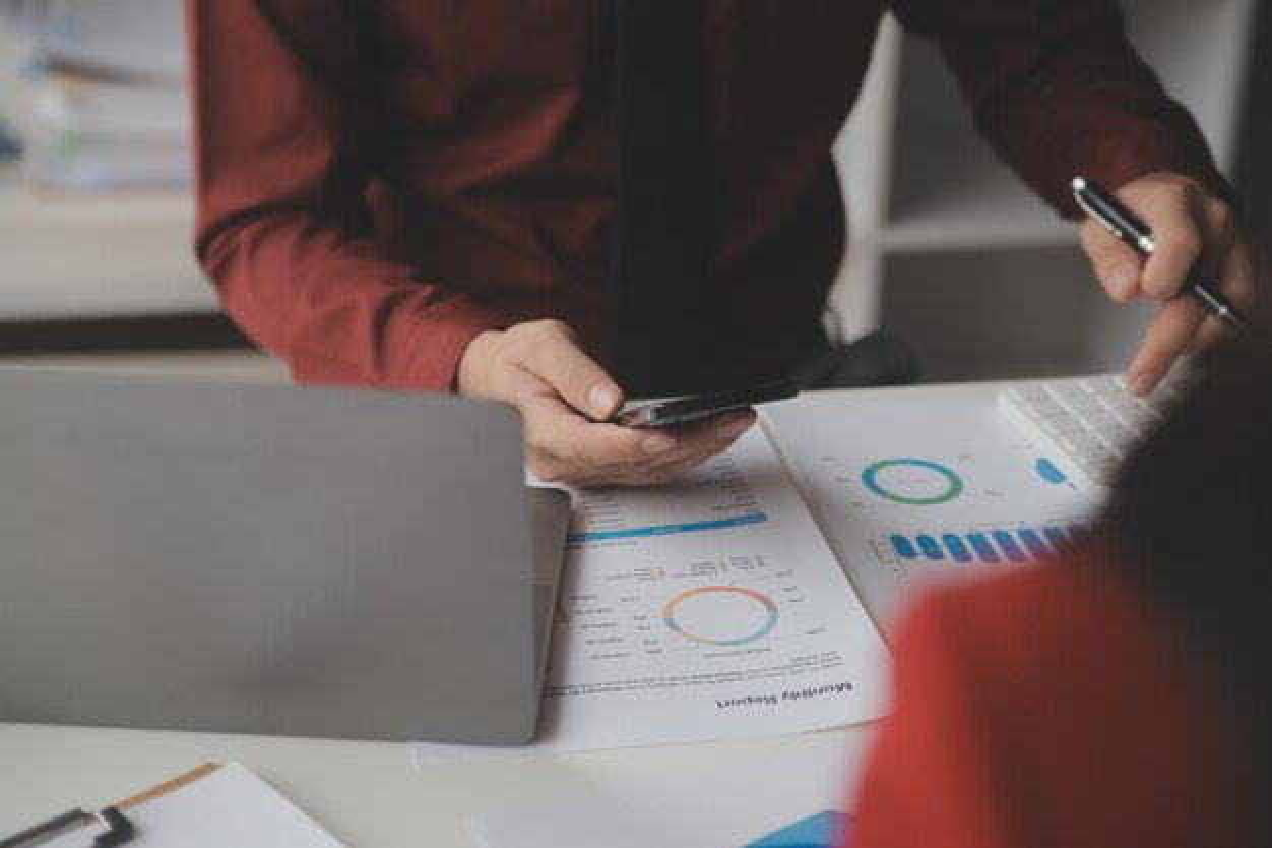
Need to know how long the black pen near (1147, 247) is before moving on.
~5.5 inches

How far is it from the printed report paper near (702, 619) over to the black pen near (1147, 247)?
~15.0 inches

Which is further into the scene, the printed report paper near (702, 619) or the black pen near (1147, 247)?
the black pen

